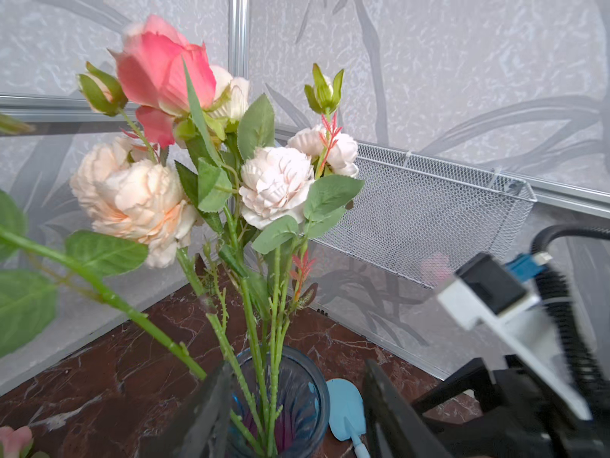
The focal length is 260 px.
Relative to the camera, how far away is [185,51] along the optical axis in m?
0.178

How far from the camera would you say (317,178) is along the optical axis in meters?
0.217

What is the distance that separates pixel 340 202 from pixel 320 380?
157 millimetres

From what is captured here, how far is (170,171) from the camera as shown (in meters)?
0.182

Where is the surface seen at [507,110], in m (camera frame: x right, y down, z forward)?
(0.316, -0.174, 0.412)

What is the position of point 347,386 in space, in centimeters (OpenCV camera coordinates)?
(7.5, 26.2, 46.1)

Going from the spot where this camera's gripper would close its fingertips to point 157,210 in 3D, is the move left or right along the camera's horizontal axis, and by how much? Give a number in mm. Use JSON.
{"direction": "left", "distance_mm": 96}

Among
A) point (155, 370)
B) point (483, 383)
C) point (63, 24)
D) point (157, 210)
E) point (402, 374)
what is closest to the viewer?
point (157, 210)

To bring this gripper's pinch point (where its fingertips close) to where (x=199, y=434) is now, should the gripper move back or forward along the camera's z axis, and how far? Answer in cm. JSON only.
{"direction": "back", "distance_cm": 2.9}

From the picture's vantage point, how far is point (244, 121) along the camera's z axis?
8.73 inches

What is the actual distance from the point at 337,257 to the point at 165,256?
0.504 meters

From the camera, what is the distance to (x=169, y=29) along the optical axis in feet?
0.568

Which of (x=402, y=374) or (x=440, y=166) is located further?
(x=402, y=374)

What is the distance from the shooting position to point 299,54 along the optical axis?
1.786ft

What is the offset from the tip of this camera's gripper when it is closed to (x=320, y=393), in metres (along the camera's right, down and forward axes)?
(0.018, 0.088, 0.138)

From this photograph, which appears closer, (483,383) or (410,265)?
(483,383)

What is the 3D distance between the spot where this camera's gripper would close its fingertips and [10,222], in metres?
0.134

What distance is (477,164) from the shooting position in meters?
0.451

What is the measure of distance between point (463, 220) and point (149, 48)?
0.493m

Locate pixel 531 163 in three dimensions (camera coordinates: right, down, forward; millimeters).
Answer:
(357, -96, 417)

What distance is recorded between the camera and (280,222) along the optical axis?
20.3 centimetres

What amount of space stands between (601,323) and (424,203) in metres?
0.326

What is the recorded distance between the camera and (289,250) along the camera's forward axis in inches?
9.02

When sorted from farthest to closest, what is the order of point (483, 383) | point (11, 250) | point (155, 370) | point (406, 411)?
point (155, 370) → point (483, 383) → point (11, 250) → point (406, 411)

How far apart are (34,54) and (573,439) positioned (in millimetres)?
624

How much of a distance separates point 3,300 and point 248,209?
13.6 centimetres

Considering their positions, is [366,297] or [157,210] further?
[366,297]
